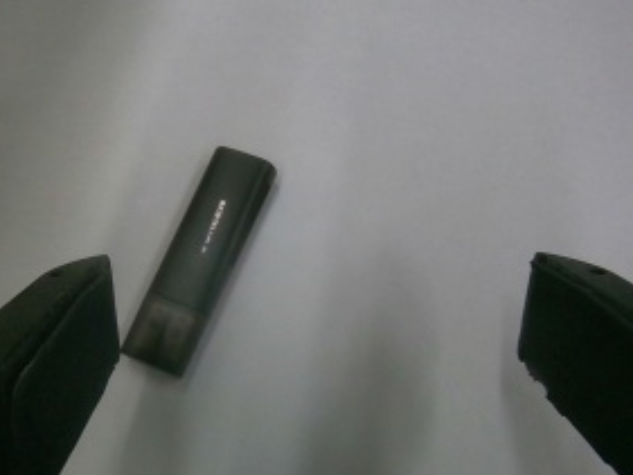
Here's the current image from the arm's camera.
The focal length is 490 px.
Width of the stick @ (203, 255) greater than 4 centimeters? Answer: No.
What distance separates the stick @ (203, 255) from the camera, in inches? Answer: 5.0 inches.
